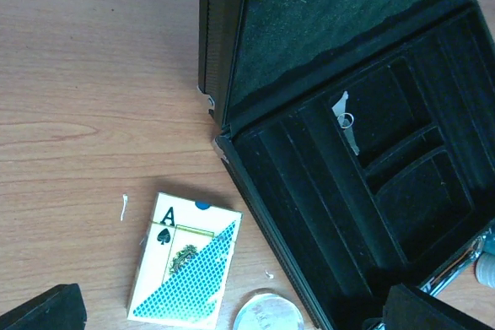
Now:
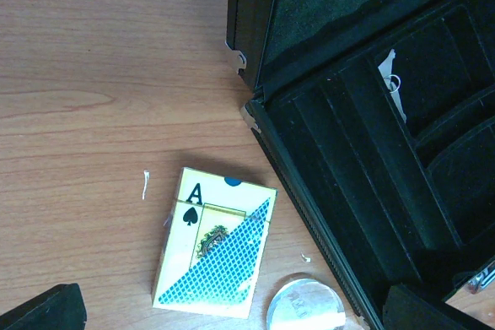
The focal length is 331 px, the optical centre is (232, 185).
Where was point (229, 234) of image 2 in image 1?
[199, 252]
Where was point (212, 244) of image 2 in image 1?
[182, 261]
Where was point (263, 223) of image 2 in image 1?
[229, 243]
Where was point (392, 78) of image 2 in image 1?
[346, 116]
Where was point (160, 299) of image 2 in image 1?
[134, 311]
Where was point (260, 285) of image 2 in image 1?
[227, 299]
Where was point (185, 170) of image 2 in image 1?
[160, 194]
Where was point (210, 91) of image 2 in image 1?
[184, 125]
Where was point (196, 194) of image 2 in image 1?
[169, 216]
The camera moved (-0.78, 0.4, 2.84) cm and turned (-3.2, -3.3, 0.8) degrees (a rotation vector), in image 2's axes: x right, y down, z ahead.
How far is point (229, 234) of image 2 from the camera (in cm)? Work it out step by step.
In image 1: (199, 252)
Lens distortion: small
Without the rotation = (199, 252) rotated by (3.2, 3.3, -0.8) degrees = (219, 233)
Shift in x = 219 - 229 = -10 px
Pixels from centre = 219 - 232 = -13 px
Depth = (focal length * move right - pixels from centre * move ahead) / shift = (331 * (-0.78) - (-13) * 2.84) / (-10) = (-258.18 - (-36.92)) / (-10) = -221.26 / (-10) = 22.1 cm
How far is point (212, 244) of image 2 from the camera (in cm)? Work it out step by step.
In image 1: (182, 261)
Lens distortion: small
Without the rotation = (182, 261) rotated by (3.2, 3.3, -0.8) degrees = (203, 242)
Shift in x = 203 - 212 = -9 px, too small to triangulate
Depth ~ 21.1 cm
